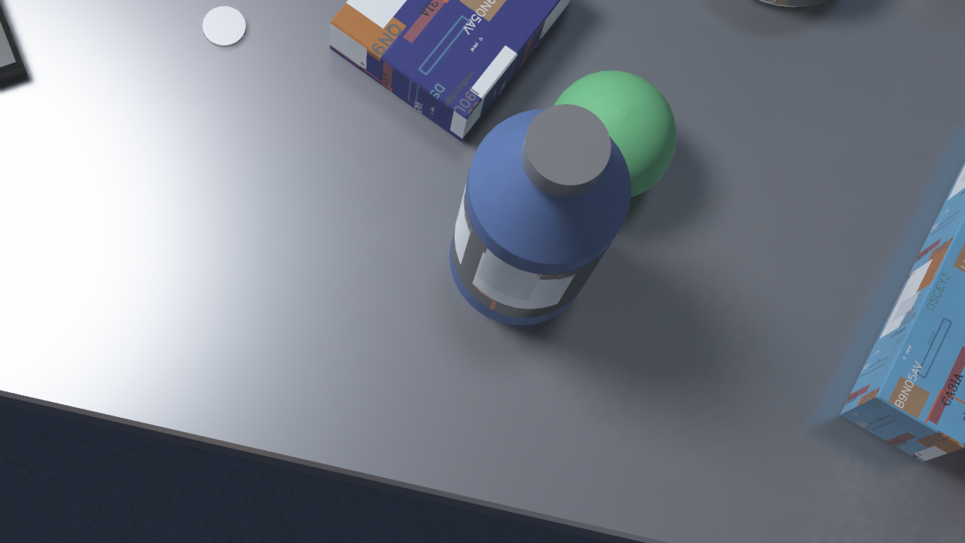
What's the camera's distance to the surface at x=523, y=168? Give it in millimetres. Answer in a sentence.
The distance from the camera to the surface at x=523, y=168 is 491 mm.
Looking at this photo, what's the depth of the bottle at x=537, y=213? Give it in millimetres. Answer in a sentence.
The bottle at x=537, y=213 appears at a camera distance of 500 mm.
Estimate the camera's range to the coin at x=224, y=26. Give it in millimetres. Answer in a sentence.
The distance from the camera to the coin at x=224, y=26 comes out to 632 mm.
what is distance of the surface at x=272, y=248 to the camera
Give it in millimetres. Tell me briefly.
The surface at x=272, y=248 sits 609 mm from the camera.
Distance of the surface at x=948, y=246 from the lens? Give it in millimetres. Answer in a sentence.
The surface at x=948, y=246 lies at roughly 592 mm from the camera.
